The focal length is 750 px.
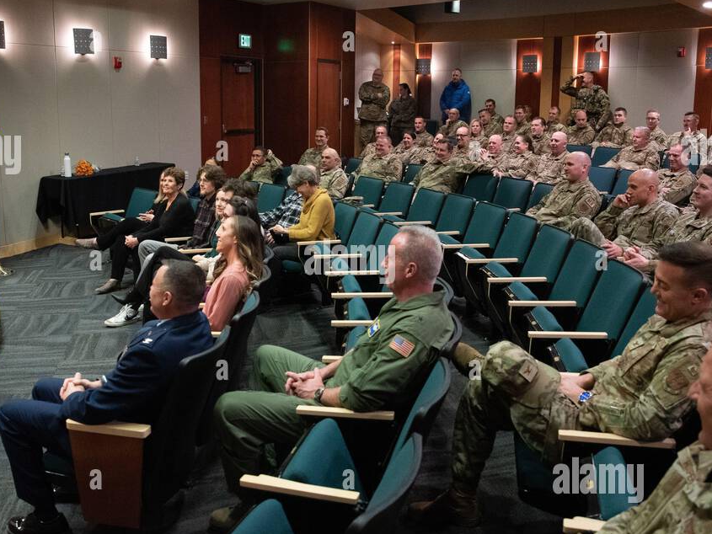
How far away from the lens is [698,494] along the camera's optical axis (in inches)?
54.3

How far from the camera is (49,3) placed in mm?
8154

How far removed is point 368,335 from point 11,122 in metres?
6.48

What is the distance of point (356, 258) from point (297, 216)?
1317 millimetres

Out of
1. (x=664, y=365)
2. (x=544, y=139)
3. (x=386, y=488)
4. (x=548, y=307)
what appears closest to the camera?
(x=386, y=488)

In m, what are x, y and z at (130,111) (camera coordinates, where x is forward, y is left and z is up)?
(9.29, 2.79, 1.91)

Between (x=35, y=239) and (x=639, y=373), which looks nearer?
(x=639, y=373)

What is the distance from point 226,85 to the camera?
10.9m

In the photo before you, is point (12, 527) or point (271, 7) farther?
point (271, 7)

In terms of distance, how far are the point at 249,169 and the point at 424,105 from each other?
809cm

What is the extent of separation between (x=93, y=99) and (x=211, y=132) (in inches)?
85.9

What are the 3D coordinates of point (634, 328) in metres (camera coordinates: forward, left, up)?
(2.99, -1.11, -0.25)

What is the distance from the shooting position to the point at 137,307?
5.25 meters

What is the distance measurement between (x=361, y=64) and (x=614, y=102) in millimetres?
4628

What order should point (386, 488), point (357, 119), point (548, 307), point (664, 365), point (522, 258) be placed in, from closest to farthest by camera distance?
point (386, 488) < point (664, 365) < point (548, 307) < point (522, 258) < point (357, 119)

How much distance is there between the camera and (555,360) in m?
3.01

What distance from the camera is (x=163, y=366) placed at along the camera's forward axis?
2.37 meters

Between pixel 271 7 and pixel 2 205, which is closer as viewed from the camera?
pixel 2 205

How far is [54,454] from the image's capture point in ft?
8.29

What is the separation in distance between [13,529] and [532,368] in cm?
189

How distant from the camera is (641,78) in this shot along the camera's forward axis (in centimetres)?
1301

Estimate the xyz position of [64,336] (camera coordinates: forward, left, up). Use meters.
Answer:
(4.89, 1.92, -0.46)

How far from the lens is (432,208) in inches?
235
